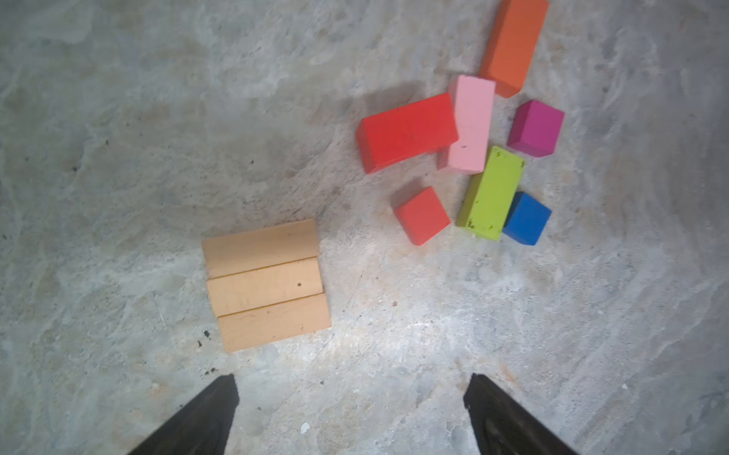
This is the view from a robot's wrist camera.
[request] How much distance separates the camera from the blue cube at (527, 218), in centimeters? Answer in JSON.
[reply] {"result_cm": 19.7}
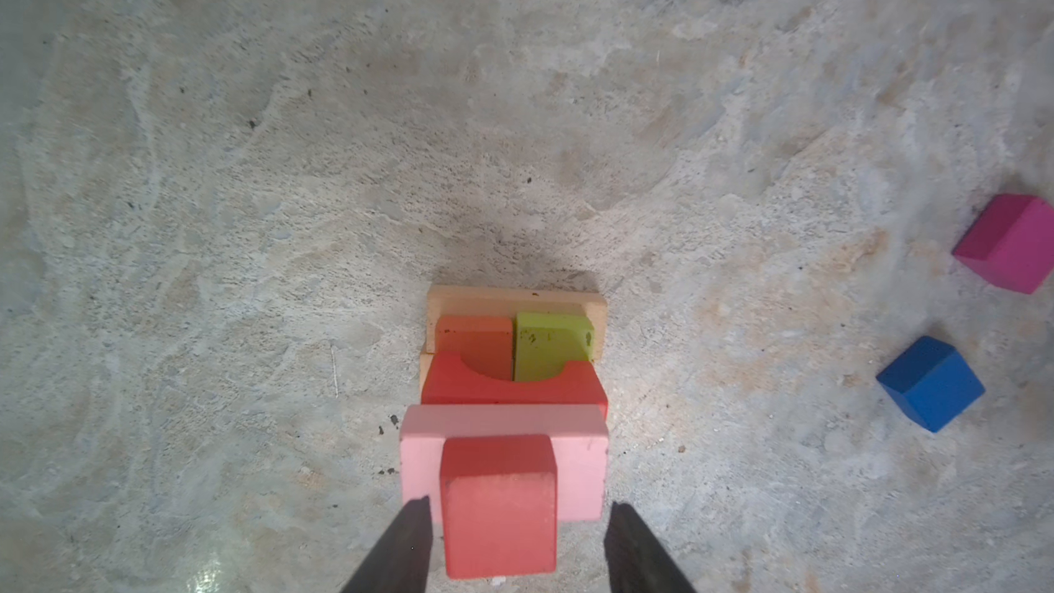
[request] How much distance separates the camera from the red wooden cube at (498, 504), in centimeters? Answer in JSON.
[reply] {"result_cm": 10.4}
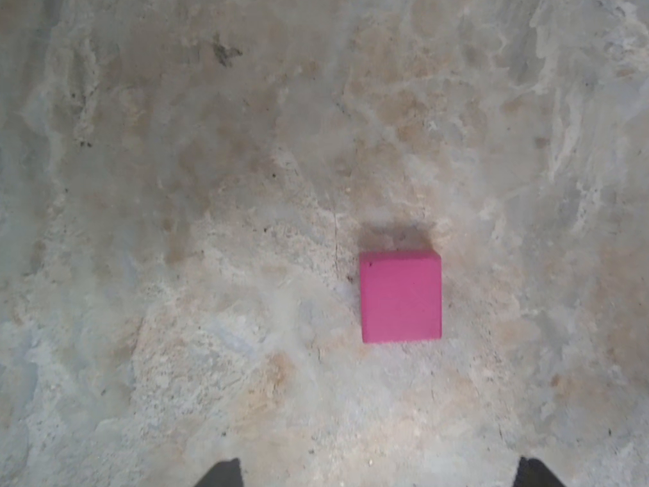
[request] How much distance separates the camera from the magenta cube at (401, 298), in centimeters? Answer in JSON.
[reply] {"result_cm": 15.6}
